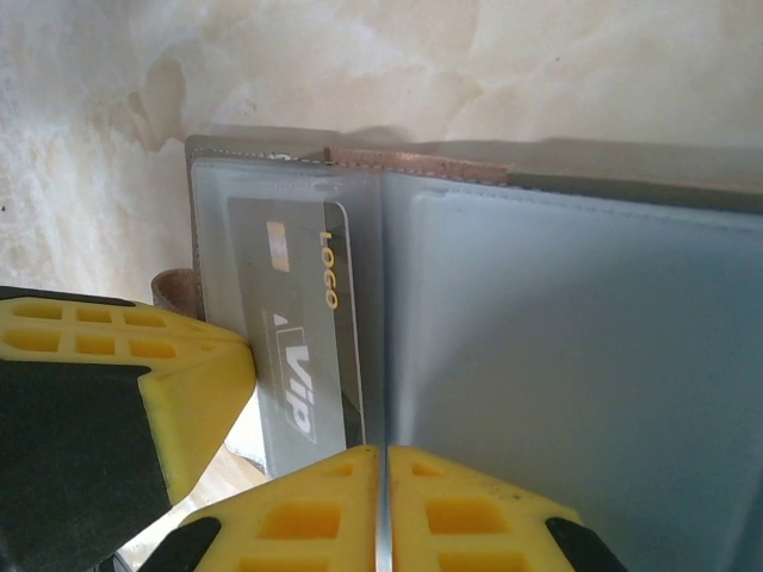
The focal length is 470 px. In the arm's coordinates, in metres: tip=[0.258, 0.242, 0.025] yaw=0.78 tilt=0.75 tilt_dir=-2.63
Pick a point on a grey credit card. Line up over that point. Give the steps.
Grey credit card: pixel (298, 344)
Spot straight below the gripper: (412, 448)
Error right in the picture ≈ -0.033 m
Error up in the picture ≈ 0.015 m
Picture right, in the arm's axes = (cos(yaw), sin(yaw)) = (cos(0.78), sin(0.78)) = (0.711, 0.703)
Picture up, in the arm's axes = (-sin(yaw), cos(yaw)) = (-0.703, 0.711)
Move = error right · picture right + error up · picture up = -0.033 · (0.711, 0.703) + 0.015 · (-0.703, 0.711) = (-0.034, -0.013) m
Target = tip + move = (0.258, 0.242) + (-0.034, -0.013) = (0.224, 0.229) m
Length of the move = √((-0.034)² + (-0.013)²) = 0.036 m
Lined up already (within 0.02 m)? 0.036 ≥ 0.02, so no
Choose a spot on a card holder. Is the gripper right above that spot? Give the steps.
Card holder: pixel (572, 356)
Spot straight below the gripper: (412, 448)
Error right in the picture ≈ 0.030 m
Error up in the picture ≈ 0.029 m
Picture right, in the arm's axes = (cos(yaw), sin(yaw)) = (cos(0.78), sin(0.78)) = (0.711, 0.703)
Picture up, in the arm's axes = (-sin(yaw), cos(yaw)) = (-0.703, 0.711)
Move = error right · picture right + error up · picture up = 0.030 · (0.711, 0.703) + 0.029 · (-0.703, 0.711) = (0.001, 0.042) m
Target = tip + move = (0.258, 0.242) + (0.001, 0.042) = (0.259, 0.284) m
Length of the move = √(0.001² + 0.042²) = 0.042 m
Lined up (within 0.02 m)? 0.042 ≥ 0.02, so no
